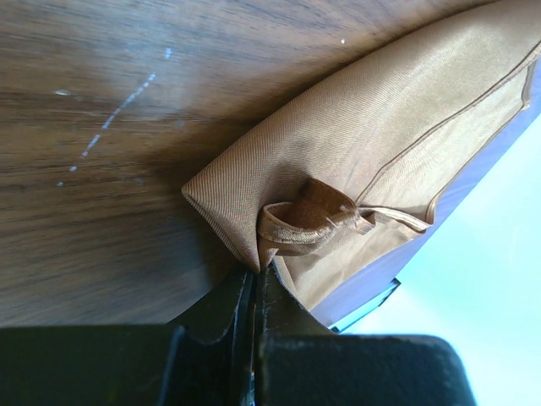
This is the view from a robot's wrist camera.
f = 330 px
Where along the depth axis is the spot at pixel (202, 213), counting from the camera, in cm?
about 11.0 cm

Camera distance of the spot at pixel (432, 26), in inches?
about 5.3 in

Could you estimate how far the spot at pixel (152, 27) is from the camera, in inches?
about 2.9 in

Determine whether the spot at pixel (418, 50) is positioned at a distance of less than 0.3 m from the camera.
yes

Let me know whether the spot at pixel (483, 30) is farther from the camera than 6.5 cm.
yes

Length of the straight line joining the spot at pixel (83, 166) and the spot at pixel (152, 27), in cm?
about 3.9 cm

